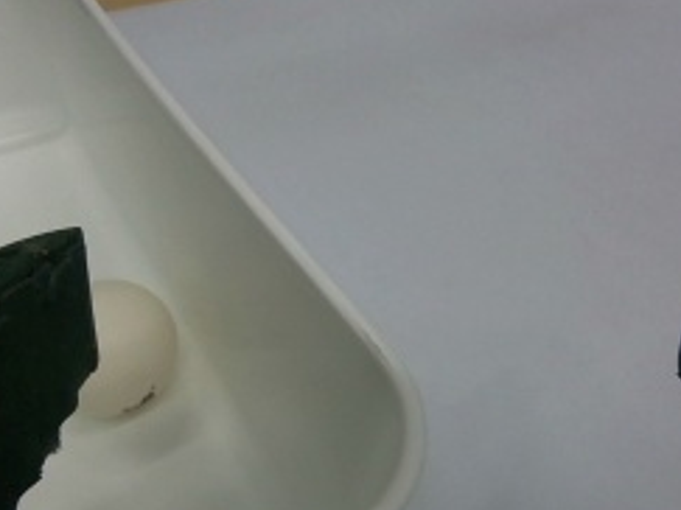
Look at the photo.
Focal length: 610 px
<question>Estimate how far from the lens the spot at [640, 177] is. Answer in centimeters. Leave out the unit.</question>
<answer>30</answer>
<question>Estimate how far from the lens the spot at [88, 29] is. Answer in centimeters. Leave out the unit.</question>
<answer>19</answer>
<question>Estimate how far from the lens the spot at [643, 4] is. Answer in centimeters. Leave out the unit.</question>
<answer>45</answer>
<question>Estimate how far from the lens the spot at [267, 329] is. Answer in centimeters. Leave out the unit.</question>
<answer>14</answer>
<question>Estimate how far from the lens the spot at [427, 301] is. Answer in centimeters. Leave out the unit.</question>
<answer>24</answer>
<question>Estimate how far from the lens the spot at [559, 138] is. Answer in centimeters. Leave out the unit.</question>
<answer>32</answer>
